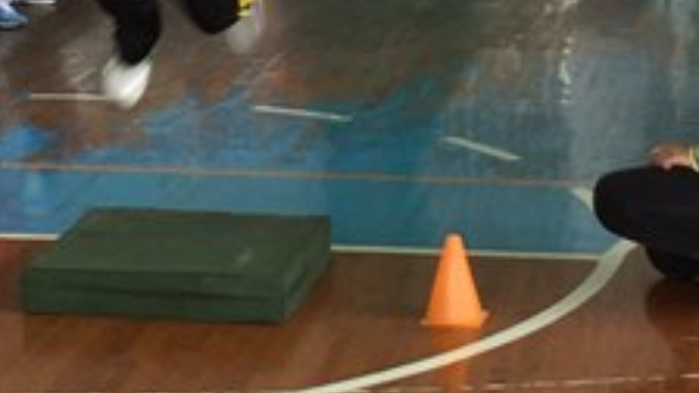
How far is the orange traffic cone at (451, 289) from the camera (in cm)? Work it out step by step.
Edge pixels: (460, 235), (437, 332)
Physical span ≈ 20.8 cm
Span in the image = √((460 − 437)² + (332 − 235)²) = 100 px
Focal length ≈ 2480 px
Depth = focal length × physical span / span in the image = 2480 × 20.8 / 100 = 515.8 cm
